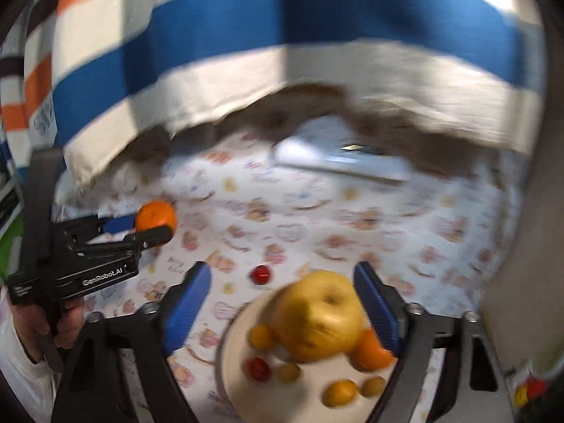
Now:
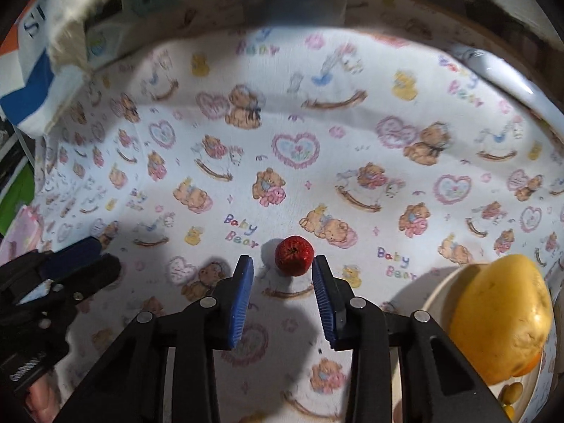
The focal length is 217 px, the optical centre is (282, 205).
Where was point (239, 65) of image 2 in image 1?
[161, 182]
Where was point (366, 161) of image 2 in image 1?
[229, 224]
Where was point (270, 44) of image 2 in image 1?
[170, 172]
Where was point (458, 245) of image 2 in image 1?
[316, 269]
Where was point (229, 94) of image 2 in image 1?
[160, 195]
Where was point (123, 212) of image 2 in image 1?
hidden
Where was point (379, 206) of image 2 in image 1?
[248, 248]
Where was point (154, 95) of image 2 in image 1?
[126, 191]
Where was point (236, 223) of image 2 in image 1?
[173, 261]
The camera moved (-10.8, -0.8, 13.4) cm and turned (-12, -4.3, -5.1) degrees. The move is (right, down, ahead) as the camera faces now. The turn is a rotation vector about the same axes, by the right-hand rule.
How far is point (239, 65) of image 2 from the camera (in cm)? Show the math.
In image 1: (161, 182)
Lens distortion: too large to triangulate
Depth ≈ 11.4 cm
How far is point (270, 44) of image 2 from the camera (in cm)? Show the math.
In image 1: (170, 172)
Lens distortion: too large to triangulate
Depth ≈ 10.1 cm
